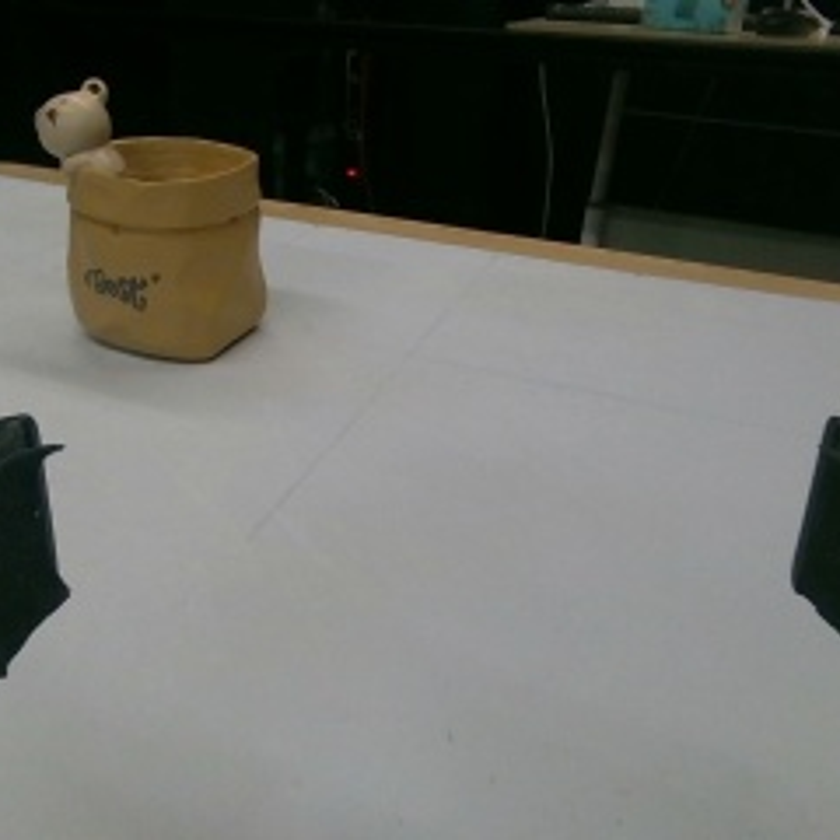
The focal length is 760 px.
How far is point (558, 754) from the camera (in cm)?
16.7
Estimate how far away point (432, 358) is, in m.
0.33
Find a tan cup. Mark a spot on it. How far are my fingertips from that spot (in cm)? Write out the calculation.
Where the fingertips would meet: at (419, 464), depth ≈ 11.2 cm
Tan cup: at (166, 285), depth ≈ 30.2 cm
Ahead = object depth - fingertip depth = 30.2 - 11.2 = 19.0 cm
Right of the fingertips ≈ -8.5 cm
Down from the fingertips ≈ -6.0 cm
Distance = √(ahead² + right² + down²) = √(19.0² + (-8.5)² + (-6.0)²) = 21.7 cm
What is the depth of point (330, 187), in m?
2.09
